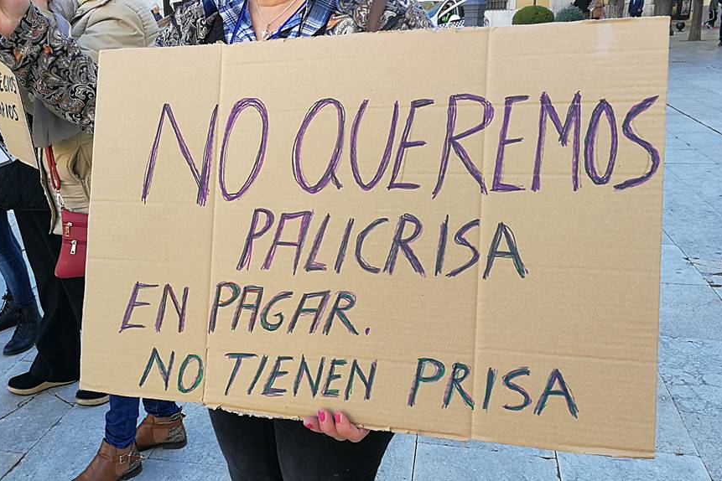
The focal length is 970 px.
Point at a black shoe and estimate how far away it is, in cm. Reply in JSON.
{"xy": [32, 385], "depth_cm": 353.7}
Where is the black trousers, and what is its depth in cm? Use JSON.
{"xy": [54, 302], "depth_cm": 344.7}
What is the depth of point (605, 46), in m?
1.905
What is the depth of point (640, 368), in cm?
189.1
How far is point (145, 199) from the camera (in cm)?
207.8
